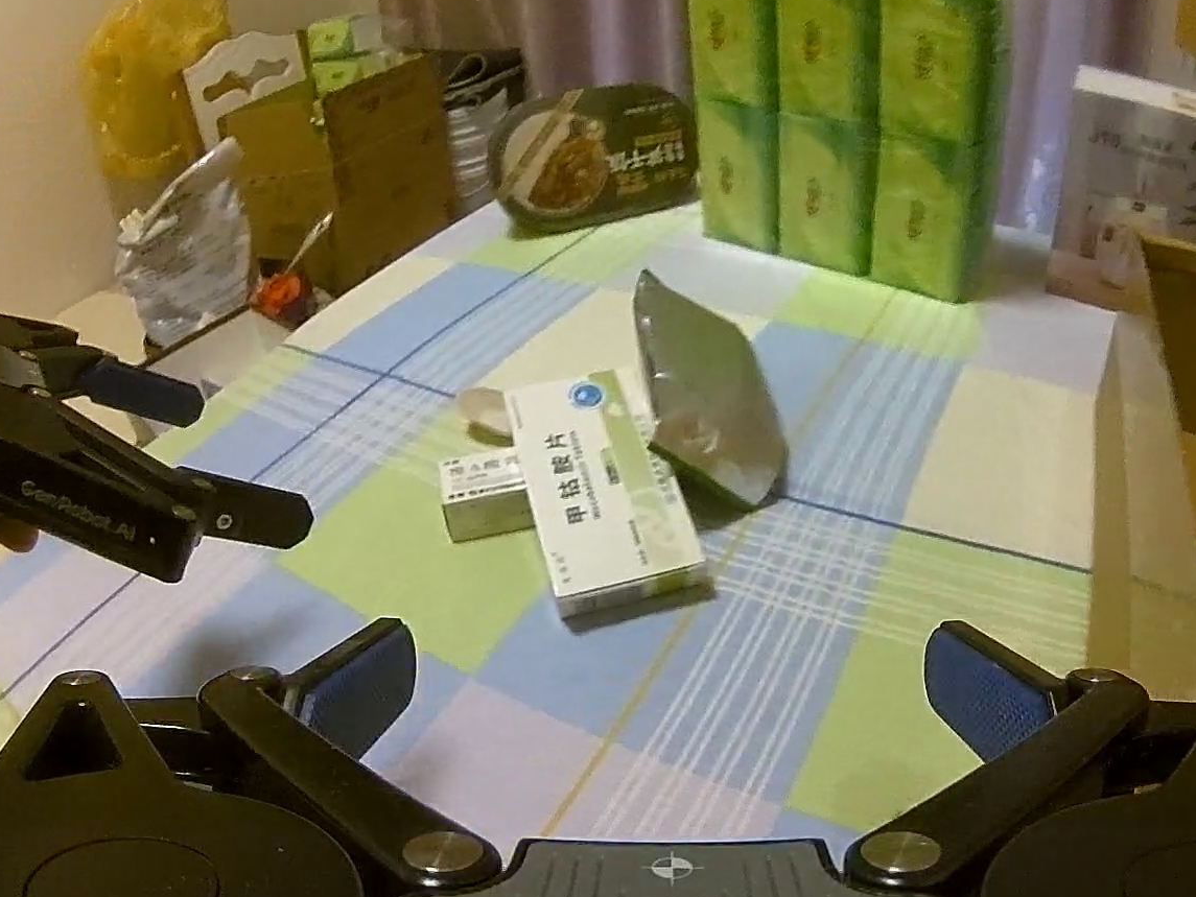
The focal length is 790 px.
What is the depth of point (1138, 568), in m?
0.26
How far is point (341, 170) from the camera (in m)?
1.17
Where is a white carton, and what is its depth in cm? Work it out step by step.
Pixel: (611, 520)
Endpoints: (531, 507), (671, 470)
Size in the image = √((671 - 531)² + (507 - 470)²) = 145 px
True size ≈ 6.9 cm
Depth = focal length · true size / size in the image = 790 · 6.9 / 145 = 37.6 cm
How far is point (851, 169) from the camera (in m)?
0.57
